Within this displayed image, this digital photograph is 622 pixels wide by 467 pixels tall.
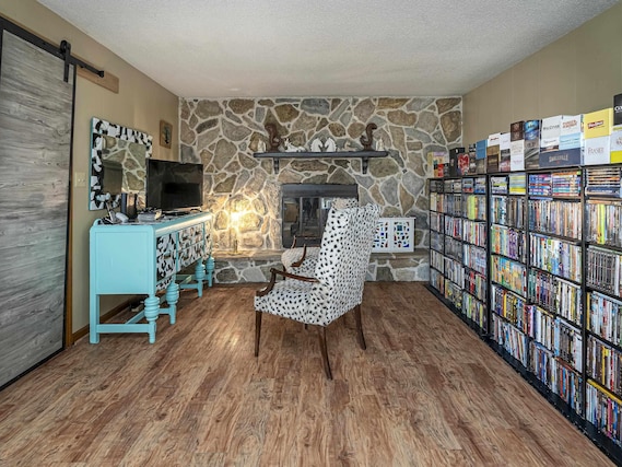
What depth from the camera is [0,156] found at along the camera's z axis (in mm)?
2420

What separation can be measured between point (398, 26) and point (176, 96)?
11.4ft

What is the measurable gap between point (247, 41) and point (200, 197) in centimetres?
228

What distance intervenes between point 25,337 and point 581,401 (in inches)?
131

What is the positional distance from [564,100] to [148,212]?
12.1 ft

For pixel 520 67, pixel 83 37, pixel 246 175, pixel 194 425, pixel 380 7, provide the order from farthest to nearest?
1. pixel 246 175
2. pixel 520 67
3. pixel 83 37
4. pixel 380 7
5. pixel 194 425

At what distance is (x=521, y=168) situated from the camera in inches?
110

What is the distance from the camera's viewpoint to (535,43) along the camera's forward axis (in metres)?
3.52

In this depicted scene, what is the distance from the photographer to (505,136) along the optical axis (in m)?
3.02

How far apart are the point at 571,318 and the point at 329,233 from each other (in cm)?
144

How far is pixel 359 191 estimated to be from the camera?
5.73m

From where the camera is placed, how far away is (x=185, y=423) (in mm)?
2143

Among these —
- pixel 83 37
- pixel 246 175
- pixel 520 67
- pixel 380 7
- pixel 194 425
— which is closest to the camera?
pixel 194 425

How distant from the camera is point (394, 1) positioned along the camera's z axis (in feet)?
8.97

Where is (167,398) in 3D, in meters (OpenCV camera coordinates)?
(-0.83, 0.96, 2.41)

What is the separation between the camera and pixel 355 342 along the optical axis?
330cm

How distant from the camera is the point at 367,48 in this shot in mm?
3659

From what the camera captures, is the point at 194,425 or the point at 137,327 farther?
the point at 137,327

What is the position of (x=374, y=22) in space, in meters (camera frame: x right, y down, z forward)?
(0.47, -1.57, 3.07)

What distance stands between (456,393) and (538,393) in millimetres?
485

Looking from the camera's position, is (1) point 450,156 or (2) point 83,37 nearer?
(2) point 83,37

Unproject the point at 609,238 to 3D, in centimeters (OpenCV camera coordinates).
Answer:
(145, 3, 200)

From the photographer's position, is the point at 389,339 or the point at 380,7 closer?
the point at 380,7
